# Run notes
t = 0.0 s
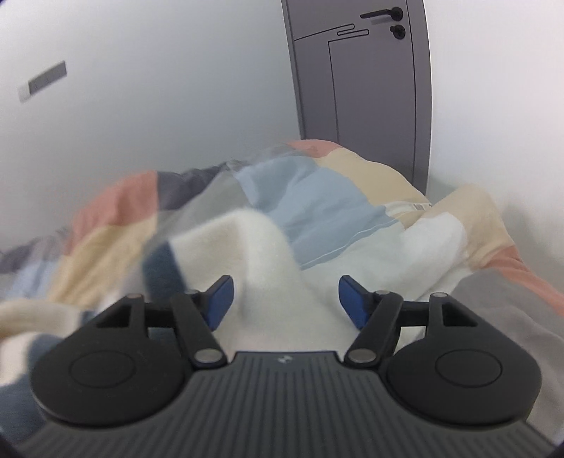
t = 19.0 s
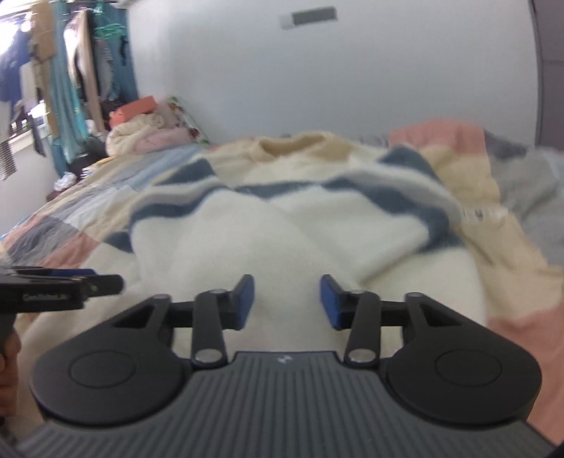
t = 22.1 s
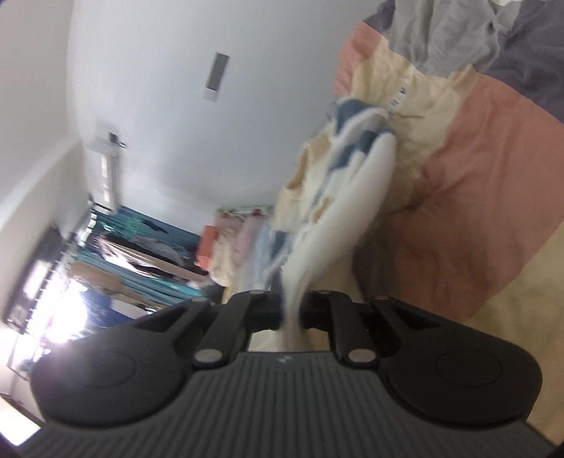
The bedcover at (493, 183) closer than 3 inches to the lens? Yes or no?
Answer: No
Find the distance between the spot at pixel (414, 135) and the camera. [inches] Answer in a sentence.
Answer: The depth of the spot at pixel (414, 135) is 11.0 inches.
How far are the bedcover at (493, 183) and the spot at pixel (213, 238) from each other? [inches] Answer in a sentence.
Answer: Measured in 3D, the distance from the bedcover at (493, 183) to the spot at pixel (213, 238) is 83.0 inches.
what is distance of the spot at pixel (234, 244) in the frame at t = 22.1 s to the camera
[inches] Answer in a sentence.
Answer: The z-distance from the camera to the spot at pixel (234, 244) in the frame at t = 22.1 s is 75.8 inches.
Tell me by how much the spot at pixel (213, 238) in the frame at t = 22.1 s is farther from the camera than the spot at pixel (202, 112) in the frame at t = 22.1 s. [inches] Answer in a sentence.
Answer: The depth of the spot at pixel (213, 238) in the frame at t = 22.1 s exceeds that of the spot at pixel (202, 112) in the frame at t = 22.1 s by 21.3 inches.
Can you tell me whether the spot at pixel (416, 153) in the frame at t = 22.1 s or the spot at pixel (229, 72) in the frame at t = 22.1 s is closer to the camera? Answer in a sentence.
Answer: The spot at pixel (416, 153) in the frame at t = 22.1 s and the spot at pixel (229, 72) in the frame at t = 22.1 s differ in depth, and the closer of them is the spot at pixel (416, 153) in the frame at t = 22.1 s.
